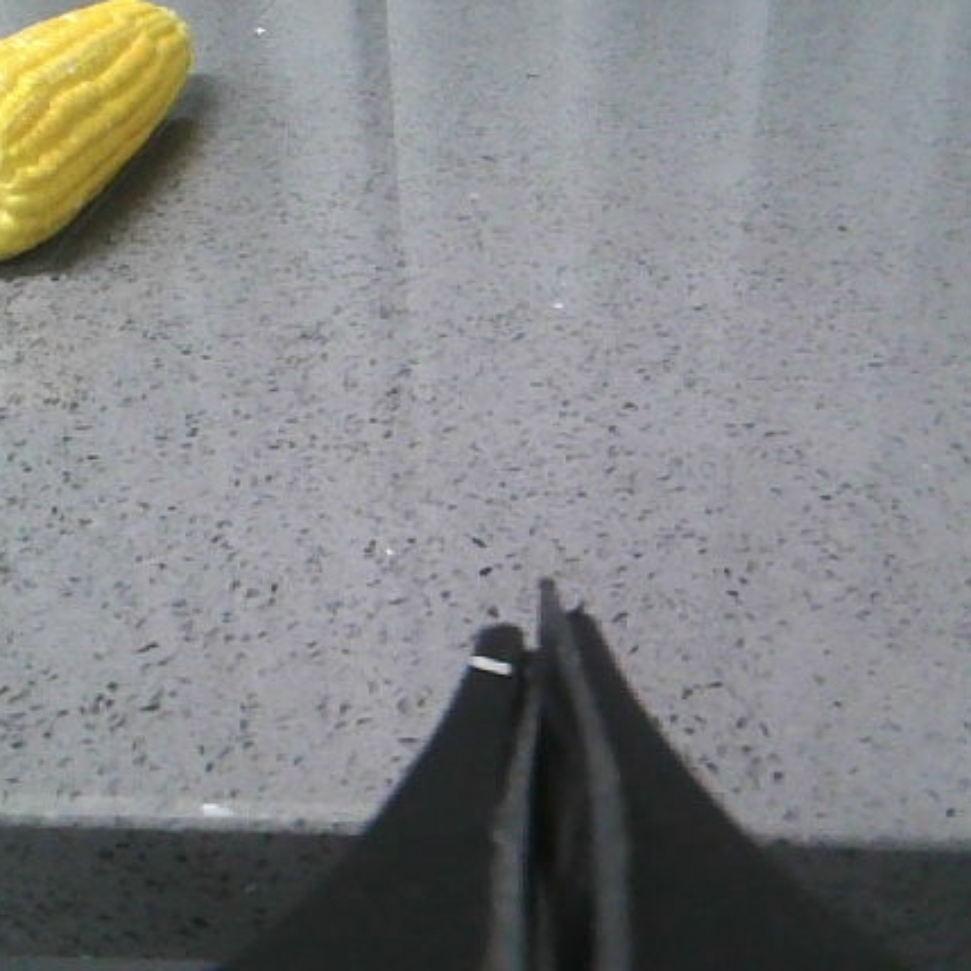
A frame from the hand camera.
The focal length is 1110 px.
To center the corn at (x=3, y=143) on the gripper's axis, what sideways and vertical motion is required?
0.142 meters to the left and 0.030 meters up.
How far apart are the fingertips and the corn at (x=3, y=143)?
0.250 meters.
